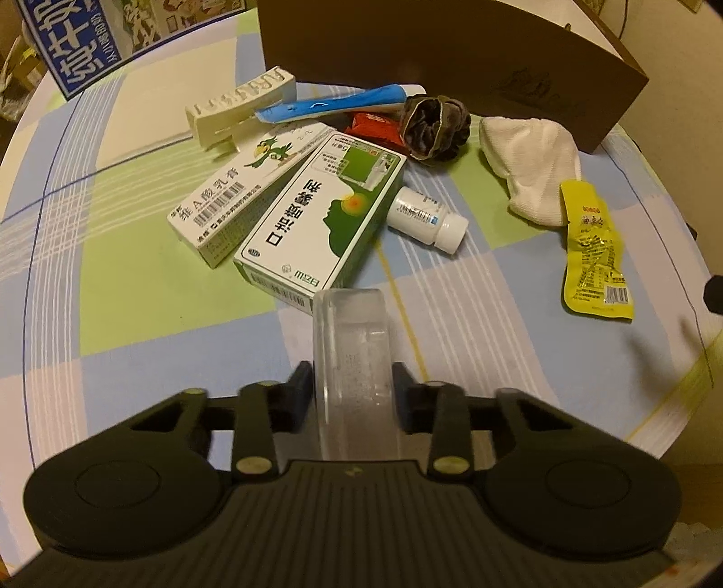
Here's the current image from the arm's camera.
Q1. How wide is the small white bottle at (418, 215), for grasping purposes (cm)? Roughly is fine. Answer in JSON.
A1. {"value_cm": 3}

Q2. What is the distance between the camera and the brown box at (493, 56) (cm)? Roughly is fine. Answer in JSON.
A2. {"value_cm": 20}

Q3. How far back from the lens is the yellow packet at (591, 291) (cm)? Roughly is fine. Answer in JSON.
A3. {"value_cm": 19}

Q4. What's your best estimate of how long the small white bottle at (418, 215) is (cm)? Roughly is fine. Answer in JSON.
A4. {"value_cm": 5}

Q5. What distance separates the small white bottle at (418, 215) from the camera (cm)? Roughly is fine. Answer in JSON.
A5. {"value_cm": 19}

